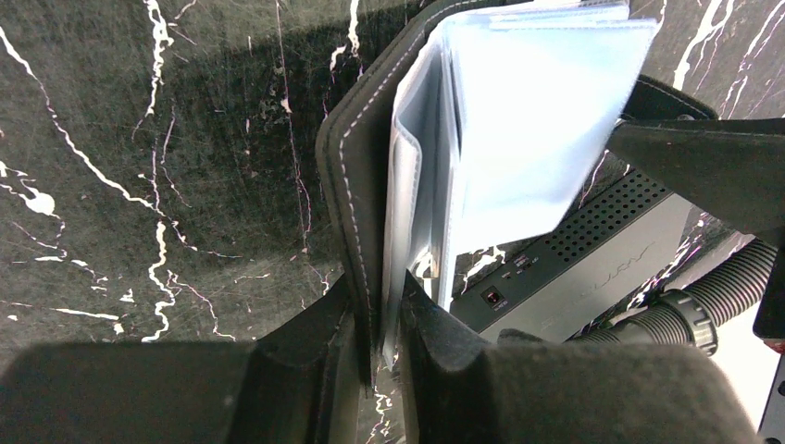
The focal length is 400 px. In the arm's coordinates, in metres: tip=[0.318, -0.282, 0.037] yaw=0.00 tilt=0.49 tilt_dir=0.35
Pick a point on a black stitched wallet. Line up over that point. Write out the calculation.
Black stitched wallet: at (356, 166)
Going straight down, the gripper lands at: (356, 238)
Gap right in the image ≈ -0.017 m
Gap up in the image ≈ 0.066 m
Image right, in the arm's axes = (cos(yaw), sin(yaw)) = (cos(0.00), sin(0.00)) = (1.000, 0.000)
Image up, in the arm's axes = (-sin(yaw), cos(yaw)) = (0.000, 1.000)
Move = gap right * image right + gap up * image up = -0.017 * (1.000, 0.000) + 0.066 * (0.000, 1.000) = (-0.017, 0.066) m
Target = tip + move = (0.318, -0.282) + (-0.017, 0.066) = (0.301, -0.216) m
Distance to move = sqrt((-0.017)^2 + 0.066^2) = 0.068 m
Lined up before the move (within 0.02 m)? 0.068 >= 0.02, so no
